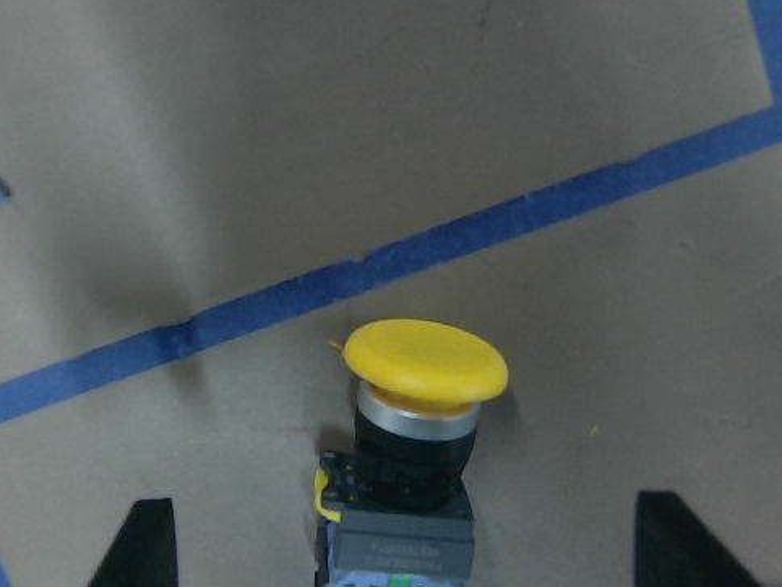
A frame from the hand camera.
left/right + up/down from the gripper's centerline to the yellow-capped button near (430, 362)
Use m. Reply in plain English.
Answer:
You point straight at the yellow-capped button near (430, 362) after moving 0.007 m right and 0.032 m up.
